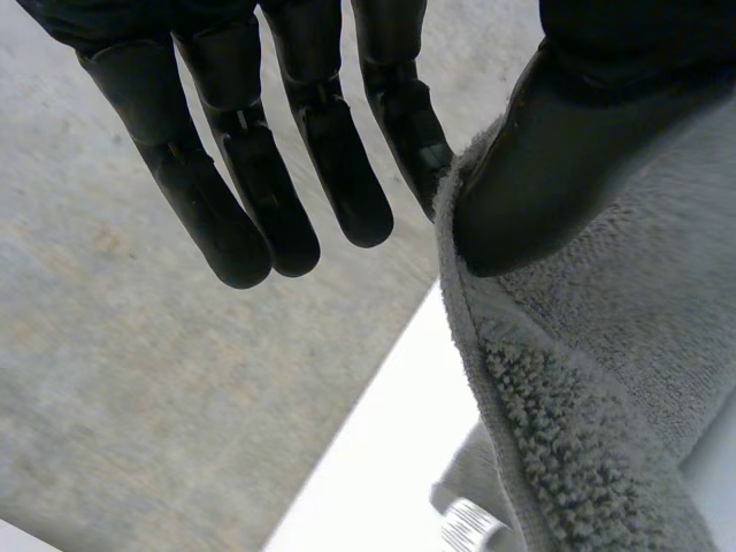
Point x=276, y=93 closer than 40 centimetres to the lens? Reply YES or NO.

NO

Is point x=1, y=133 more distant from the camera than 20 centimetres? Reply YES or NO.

YES

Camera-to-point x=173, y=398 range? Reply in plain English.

I'd say 59.0 centimetres.

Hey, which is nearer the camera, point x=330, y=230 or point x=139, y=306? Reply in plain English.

It looks like point x=139, y=306 is nearer.

